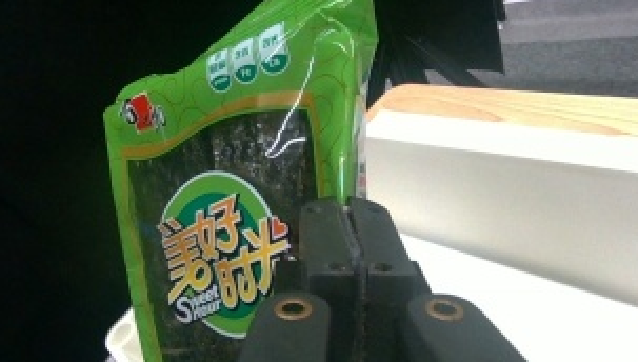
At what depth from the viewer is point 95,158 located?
3.234 feet

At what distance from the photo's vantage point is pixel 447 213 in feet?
0.908

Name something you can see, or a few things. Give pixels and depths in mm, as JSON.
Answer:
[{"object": "packet", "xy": [224, 200], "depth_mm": 145}]

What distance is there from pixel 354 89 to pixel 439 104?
350 millimetres

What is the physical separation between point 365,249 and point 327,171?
41 millimetres

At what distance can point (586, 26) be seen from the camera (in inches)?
58.96

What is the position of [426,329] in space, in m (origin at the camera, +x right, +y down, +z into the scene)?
(0.016, 0.022, 0.066)

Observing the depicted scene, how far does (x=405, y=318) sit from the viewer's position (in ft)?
0.233

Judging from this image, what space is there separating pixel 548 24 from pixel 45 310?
5.619ft

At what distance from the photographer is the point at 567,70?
4.555 ft

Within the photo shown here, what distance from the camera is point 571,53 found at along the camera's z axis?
143.5cm

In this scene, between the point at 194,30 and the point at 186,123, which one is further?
the point at 194,30

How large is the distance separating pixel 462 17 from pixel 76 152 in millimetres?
991

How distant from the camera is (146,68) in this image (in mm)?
1029

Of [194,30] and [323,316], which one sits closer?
[323,316]

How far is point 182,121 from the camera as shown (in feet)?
0.498

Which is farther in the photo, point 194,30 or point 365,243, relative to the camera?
point 194,30

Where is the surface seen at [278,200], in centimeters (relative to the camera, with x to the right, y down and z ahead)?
(-1.2, 0.6, 13.4)
